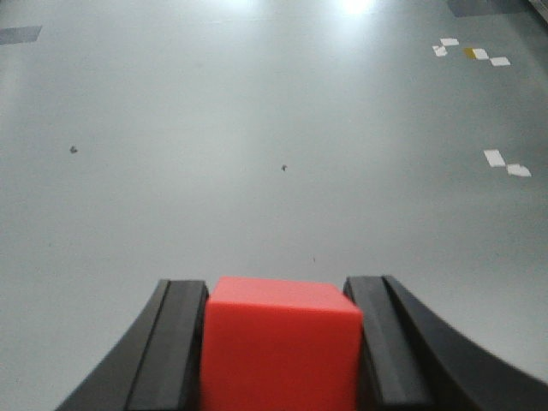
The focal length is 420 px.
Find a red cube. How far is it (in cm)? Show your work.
Position in the image: (282, 340)
Endpoints: (203, 344), (360, 344)
Apparent span = 360 - 203 = 157 px
True span ~ 3.0 cm
Distance from the camera = focal length * true span / apparent span = 420 * 3.0 / 157 = 8.0 cm
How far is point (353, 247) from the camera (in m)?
1.185
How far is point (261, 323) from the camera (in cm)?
8.0
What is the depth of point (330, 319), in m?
0.079
